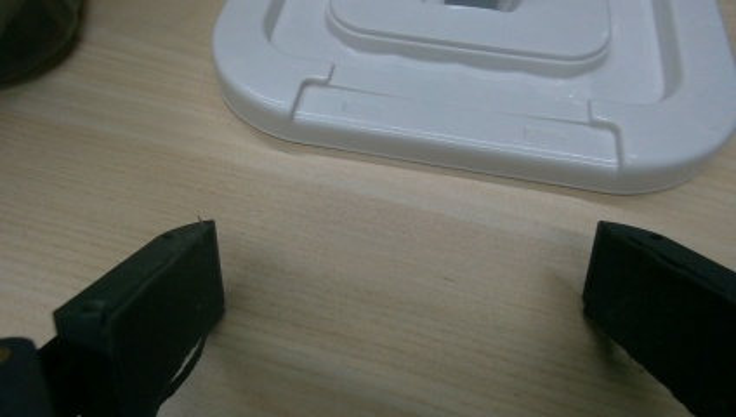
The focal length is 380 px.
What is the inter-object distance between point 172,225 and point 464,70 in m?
0.106

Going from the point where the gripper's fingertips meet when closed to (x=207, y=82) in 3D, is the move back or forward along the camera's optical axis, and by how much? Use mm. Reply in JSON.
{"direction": "forward", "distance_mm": 22}

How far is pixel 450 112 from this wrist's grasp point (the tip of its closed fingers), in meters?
0.039

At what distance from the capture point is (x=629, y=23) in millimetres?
134

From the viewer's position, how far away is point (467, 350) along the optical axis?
9.3 centimetres

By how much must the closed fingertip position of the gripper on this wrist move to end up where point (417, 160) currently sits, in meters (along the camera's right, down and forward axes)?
(0.007, -0.021, 0.006)

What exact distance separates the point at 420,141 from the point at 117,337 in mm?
86

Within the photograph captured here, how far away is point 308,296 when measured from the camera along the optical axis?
100mm

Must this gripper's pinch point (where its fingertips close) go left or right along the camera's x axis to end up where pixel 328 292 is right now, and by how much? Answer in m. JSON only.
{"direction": "left", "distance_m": 0.019}

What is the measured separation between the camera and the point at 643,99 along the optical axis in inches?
4.75

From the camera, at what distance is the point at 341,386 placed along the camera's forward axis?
0.090 m

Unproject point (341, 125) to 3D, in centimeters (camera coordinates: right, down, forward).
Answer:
(-0.8, -2.5, 11.3)

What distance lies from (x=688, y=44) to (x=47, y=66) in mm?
223

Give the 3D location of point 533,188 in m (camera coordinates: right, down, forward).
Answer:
(0.050, -0.006, 0.114)

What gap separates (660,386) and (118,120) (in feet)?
0.570

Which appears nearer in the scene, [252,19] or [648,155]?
[648,155]

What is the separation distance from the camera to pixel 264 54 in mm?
123

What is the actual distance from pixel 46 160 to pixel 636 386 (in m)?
0.179

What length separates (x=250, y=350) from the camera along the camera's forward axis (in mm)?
94

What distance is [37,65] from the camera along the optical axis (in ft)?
0.442

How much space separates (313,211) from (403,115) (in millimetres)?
39

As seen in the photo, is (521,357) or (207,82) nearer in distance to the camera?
(521,357)

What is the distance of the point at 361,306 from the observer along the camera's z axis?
0.323ft

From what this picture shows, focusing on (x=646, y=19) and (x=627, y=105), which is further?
(x=646, y=19)

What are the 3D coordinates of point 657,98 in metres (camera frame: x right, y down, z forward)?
(0.093, -0.035, 0.120)
